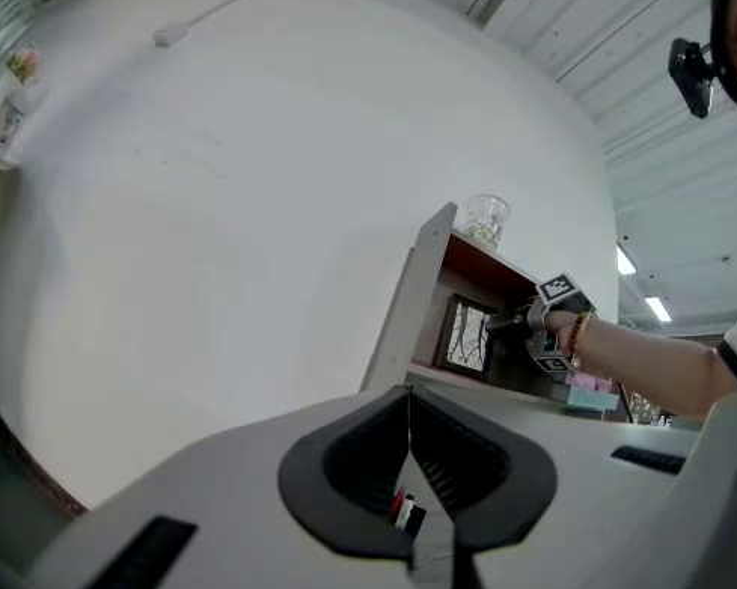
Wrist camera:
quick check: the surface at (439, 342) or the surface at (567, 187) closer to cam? Looking at the surface at (439, 342) and the surface at (567, 187), what sits nearer the lens is the surface at (439, 342).
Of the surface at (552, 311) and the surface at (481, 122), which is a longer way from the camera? When the surface at (552, 311) and the surface at (481, 122) are compared by camera distance, the farther is the surface at (481, 122).
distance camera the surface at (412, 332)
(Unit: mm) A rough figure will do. The surface at (412, 332) sits 295 millimetres from the camera.
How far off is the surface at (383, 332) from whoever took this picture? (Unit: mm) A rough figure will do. The surface at (383, 332) sits 413 millimetres from the camera.
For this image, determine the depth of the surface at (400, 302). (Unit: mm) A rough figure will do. Along the camera's viewing axis, the surface at (400, 302) is 389 millimetres out.
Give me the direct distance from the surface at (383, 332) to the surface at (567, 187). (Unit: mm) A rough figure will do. In the real scene, the surface at (383, 332) and the surface at (567, 187) are separated by 899 millimetres, point to point.
